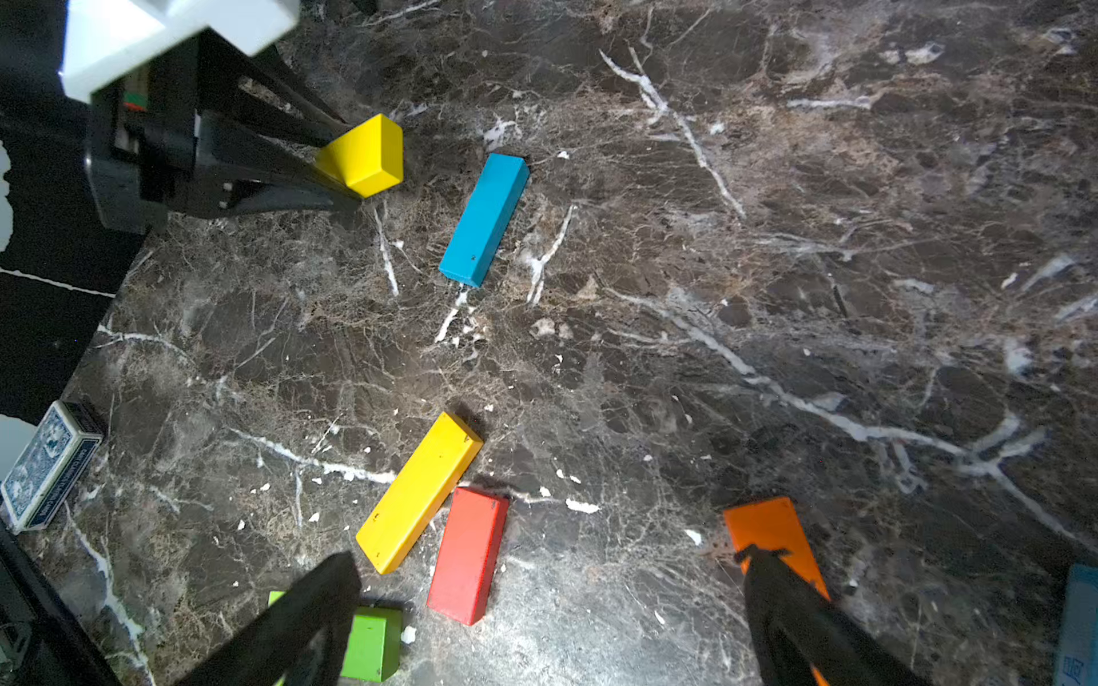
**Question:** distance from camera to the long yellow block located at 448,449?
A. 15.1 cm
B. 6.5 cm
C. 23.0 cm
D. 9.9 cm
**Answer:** C

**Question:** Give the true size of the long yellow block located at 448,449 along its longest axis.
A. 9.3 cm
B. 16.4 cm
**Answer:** A

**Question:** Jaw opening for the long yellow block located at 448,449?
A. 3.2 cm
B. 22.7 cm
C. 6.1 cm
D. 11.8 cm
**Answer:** A

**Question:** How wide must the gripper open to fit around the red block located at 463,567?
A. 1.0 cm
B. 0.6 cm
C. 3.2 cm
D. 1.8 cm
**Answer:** C

